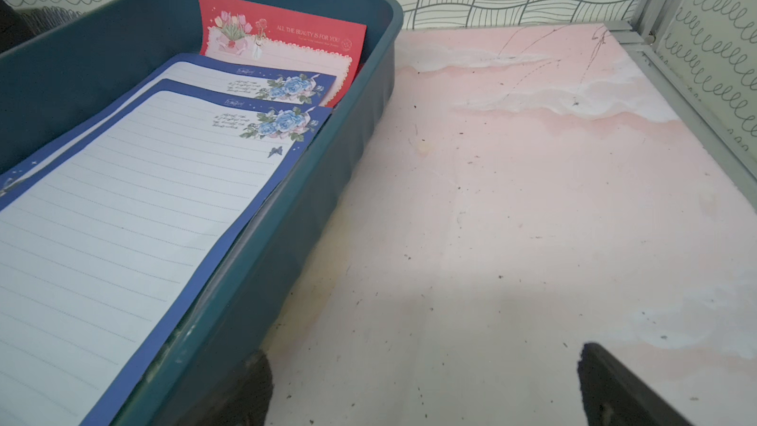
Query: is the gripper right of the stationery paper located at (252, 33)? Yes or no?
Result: Yes
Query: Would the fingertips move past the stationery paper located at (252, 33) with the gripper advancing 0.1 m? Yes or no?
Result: No
